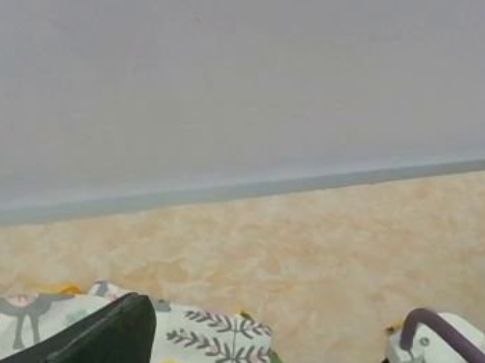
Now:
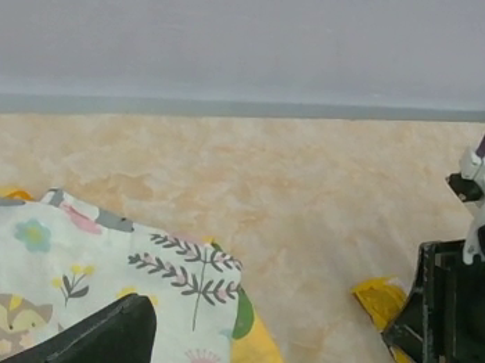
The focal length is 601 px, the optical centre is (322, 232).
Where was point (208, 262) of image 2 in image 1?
[238, 331]
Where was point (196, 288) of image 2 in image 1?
[228, 356]
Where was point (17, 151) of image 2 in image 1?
[68, 252]
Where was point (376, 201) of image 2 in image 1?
[402, 256]
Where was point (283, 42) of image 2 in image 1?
[295, 123]
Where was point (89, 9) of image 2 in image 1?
[118, 122]
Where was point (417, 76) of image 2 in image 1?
[432, 134]
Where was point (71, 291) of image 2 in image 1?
out of view
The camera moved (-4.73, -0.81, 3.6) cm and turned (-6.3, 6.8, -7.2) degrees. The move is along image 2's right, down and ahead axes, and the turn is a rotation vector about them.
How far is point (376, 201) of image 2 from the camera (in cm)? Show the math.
Same point in image 1: (402, 256)
Lens distortion: small
With the camera's turn undone = (402, 256) rotated by (6.3, -6.8, 7.2) degrees = (331, 195)
Disparity in x = 331 - 376 = -45 px
Pixels from centre = 331 - 322 = 9 px
Depth = (focal length * move right - pixels from centre * move ahead) / disparity = (601 * (-4.73) - 9 * 3.6) / (-45) = (-2842.73 - 32.4) / (-45) = -2875.13 / (-45) = 63.9 cm
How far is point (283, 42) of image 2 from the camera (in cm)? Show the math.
Same point in image 1: (295, 123)
Lens distortion: small
With the camera's turn undone = (295, 123) rotated by (6.3, -6.8, 7.2) degrees = (240, 44)
Disparity in x = 240 - 283 = -43 px
Pixels from centre = 240 - 322 = -82 px
Depth = (focal length * move right - pixels from centre * move ahead) / disparity = (601 * (-4.73) - (-82) * 3.6) / (-43) = (-2842.73 - (-295.2)) / (-43) = -2547.53 / (-43) = 59.2 cm
